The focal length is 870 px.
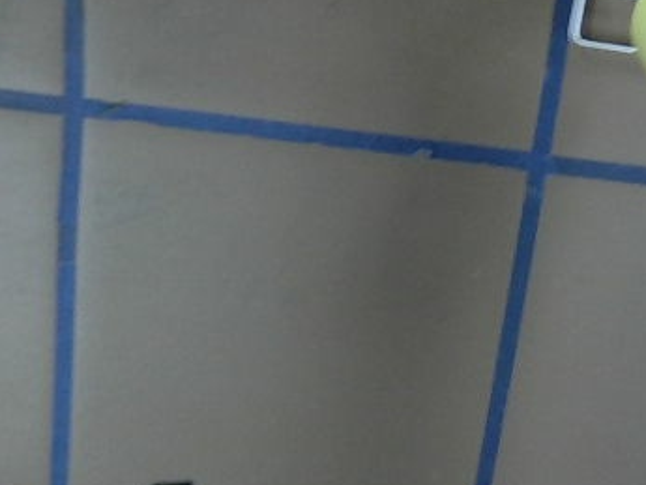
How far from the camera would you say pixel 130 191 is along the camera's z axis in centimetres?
45.9

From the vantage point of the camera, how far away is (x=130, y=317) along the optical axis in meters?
0.481

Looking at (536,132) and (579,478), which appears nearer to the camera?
(536,132)

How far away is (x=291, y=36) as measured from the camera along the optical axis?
0.430m

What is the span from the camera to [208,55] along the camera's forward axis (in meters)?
0.435

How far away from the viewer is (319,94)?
43.8cm

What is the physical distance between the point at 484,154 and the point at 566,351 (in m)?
0.121

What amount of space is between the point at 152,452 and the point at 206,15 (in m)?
0.245

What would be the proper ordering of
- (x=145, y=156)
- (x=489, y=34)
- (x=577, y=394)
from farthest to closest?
(x=577, y=394), (x=145, y=156), (x=489, y=34)

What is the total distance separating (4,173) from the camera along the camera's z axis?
459 millimetres

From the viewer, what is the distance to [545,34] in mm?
423

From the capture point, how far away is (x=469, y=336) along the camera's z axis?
475 mm

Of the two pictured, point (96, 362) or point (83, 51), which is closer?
point (83, 51)

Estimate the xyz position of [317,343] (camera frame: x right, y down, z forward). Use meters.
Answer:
(-0.003, 0.055, 0.481)

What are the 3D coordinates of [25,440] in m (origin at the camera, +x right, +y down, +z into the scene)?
(-0.165, 0.110, 0.508)

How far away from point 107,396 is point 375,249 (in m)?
0.170

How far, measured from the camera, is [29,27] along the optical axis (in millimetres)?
435

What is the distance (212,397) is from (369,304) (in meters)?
0.103

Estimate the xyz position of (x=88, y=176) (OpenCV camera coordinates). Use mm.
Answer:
(-120, -34, 458)

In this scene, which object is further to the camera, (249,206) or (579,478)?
(579,478)

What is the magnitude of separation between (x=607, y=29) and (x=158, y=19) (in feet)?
0.731

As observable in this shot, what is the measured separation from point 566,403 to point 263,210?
0.200m

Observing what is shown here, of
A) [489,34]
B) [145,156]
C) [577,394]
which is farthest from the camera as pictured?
[577,394]
